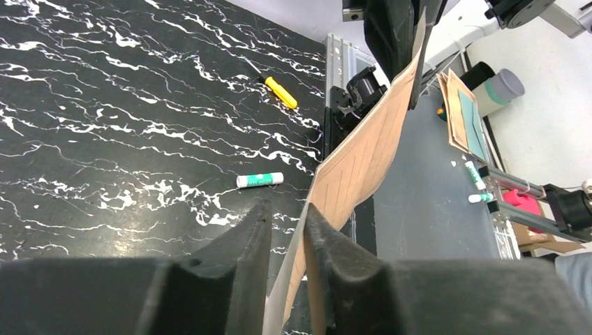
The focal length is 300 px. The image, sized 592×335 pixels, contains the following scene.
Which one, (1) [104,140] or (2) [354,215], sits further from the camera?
(2) [354,215]

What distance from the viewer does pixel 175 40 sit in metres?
0.593

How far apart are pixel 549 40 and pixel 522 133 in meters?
0.747

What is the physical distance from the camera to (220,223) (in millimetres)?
475

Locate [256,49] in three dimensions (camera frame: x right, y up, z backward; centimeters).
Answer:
(-7.7, 27.4, -68.0)

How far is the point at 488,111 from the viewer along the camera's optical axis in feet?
7.831

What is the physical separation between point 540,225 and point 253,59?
892mm

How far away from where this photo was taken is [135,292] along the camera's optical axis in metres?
0.031

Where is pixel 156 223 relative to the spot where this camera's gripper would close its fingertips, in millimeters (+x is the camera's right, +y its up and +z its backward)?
(-192, -59, -284)

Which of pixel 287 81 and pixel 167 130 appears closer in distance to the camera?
pixel 167 130

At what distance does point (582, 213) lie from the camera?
84.6cm

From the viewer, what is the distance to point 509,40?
2601 mm

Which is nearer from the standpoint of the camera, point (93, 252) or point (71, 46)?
point (93, 252)

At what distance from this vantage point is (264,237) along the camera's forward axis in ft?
0.333

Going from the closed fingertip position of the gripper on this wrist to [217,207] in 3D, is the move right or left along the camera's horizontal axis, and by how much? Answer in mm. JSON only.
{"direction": "left", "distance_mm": 114}

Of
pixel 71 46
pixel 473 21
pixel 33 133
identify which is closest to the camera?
pixel 33 133

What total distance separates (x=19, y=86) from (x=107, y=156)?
0.159m

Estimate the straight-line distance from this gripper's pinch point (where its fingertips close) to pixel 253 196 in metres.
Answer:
0.376

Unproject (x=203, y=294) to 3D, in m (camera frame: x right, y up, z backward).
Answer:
(-0.012, -0.017, -0.040)

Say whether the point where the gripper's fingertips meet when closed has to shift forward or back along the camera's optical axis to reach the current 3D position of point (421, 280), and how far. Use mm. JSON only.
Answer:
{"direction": "back", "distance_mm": 117}

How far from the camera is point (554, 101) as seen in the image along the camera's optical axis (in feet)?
7.049

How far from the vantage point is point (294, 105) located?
2.097 feet

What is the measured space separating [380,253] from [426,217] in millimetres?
173

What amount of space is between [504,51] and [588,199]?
234.1cm

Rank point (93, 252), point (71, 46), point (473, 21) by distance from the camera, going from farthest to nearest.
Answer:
point (71, 46), point (473, 21), point (93, 252)

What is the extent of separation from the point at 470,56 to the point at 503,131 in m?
0.949

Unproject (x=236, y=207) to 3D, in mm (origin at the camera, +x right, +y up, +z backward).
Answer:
(-89, -61, -497)
